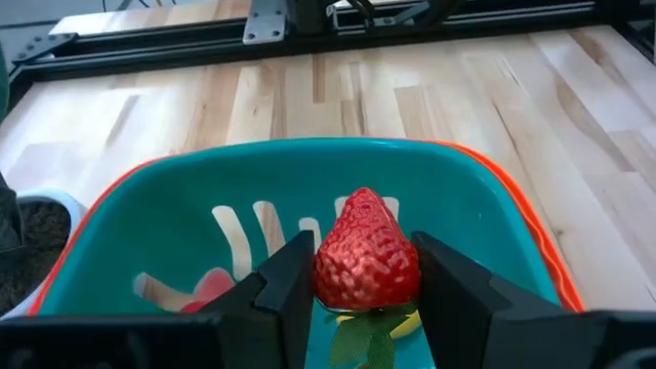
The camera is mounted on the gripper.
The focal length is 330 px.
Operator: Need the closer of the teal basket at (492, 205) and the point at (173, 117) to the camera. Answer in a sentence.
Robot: Pretty sure it's the teal basket at (492, 205).
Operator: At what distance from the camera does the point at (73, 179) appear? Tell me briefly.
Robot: Roughly 31.2 cm from the viewpoint.
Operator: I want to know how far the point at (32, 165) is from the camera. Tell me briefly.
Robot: Roughly 32.8 cm.
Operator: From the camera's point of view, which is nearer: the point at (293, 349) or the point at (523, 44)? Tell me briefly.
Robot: The point at (293, 349), by the look of it.
